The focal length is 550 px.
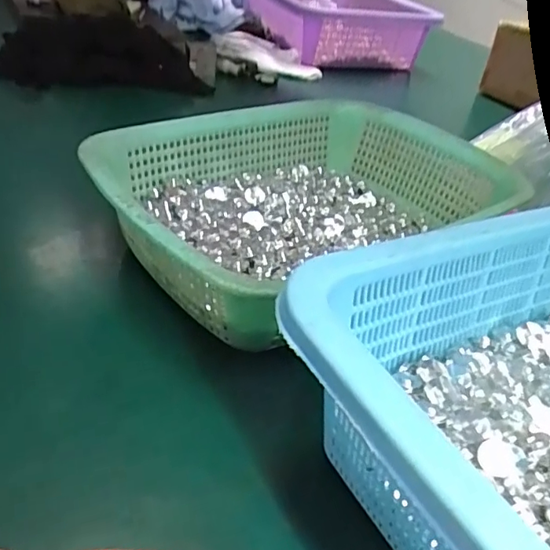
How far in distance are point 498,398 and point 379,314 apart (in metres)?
0.073

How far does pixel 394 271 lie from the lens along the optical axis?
261 mm

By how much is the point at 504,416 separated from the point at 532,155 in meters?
0.338

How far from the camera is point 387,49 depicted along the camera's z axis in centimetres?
101.4

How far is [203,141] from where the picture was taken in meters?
0.454

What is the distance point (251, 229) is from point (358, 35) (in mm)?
725

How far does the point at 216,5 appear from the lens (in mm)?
1182

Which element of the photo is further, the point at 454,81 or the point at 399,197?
the point at 454,81

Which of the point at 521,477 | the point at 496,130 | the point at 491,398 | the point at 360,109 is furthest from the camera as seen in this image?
the point at 496,130

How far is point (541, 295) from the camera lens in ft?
1.143

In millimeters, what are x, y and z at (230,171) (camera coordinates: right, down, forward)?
(-39, -92, 485)

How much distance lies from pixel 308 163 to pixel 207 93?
1.069 feet

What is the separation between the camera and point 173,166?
44.7 cm

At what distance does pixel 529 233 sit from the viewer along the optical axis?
31.5 centimetres

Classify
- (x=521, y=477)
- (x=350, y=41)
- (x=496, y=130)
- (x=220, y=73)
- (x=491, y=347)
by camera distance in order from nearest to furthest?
1. (x=521, y=477)
2. (x=491, y=347)
3. (x=496, y=130)
4. (x=220, y=73)
5. (x=350, y=41)

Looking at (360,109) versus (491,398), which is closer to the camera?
(491,398)

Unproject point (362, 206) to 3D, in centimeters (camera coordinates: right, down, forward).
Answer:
(7.8, -6.1, 48.6)

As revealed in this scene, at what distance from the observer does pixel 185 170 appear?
457 mm

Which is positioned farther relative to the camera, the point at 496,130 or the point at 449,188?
the point at 496,130

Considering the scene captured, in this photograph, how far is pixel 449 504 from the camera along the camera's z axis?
15.5cm

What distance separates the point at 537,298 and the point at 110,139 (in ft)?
1.040

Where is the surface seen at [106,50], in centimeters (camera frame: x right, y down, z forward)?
(-21.8, -29.0, 70.6)

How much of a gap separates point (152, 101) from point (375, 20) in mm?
453
